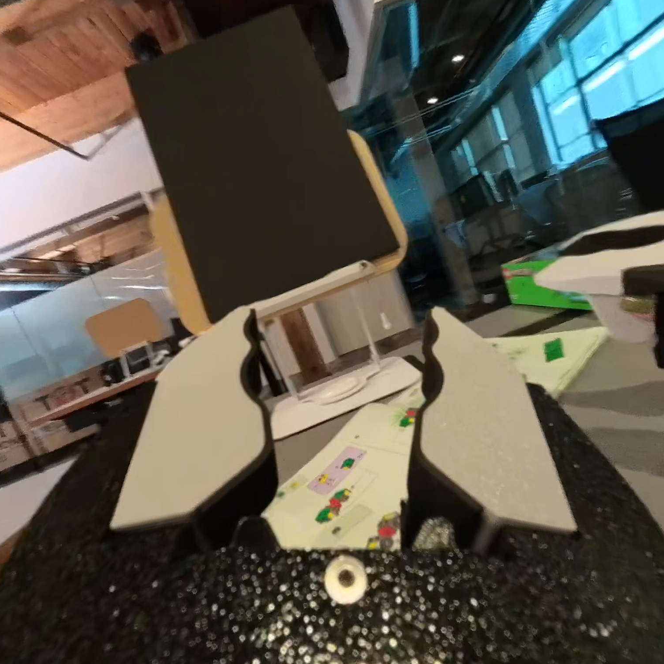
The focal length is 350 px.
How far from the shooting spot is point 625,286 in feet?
0.610

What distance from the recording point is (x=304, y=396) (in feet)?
1.861

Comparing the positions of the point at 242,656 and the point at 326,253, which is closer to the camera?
the point at 242,656

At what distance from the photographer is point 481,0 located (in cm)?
372.6

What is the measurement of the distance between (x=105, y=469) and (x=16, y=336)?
5236 millimetres

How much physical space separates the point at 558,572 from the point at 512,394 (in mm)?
40

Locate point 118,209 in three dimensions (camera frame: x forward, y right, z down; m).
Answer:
(3.847, -2.269, -1.304)

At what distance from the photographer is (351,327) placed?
160.47 inches

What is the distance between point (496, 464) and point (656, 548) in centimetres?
2.6

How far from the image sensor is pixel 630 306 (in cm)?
19.4

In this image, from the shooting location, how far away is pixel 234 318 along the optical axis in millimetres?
118

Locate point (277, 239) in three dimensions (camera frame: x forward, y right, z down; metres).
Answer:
(0.506, -0.077, -0.132)

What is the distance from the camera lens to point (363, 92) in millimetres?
3474

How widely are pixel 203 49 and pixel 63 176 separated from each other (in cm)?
421.7

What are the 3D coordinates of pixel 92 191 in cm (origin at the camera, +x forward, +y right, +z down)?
(375.1, -247.1, -146.0)

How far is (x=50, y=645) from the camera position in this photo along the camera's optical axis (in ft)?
0.155

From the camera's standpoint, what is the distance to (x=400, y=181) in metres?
3.977

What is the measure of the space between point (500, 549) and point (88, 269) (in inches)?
187.61
